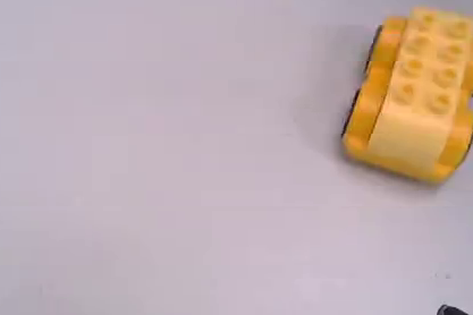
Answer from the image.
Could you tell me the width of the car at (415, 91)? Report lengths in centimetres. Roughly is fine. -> About 5 centimetres
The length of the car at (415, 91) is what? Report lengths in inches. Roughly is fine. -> About 4 inches
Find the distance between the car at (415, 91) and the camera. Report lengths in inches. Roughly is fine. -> About 8 inches
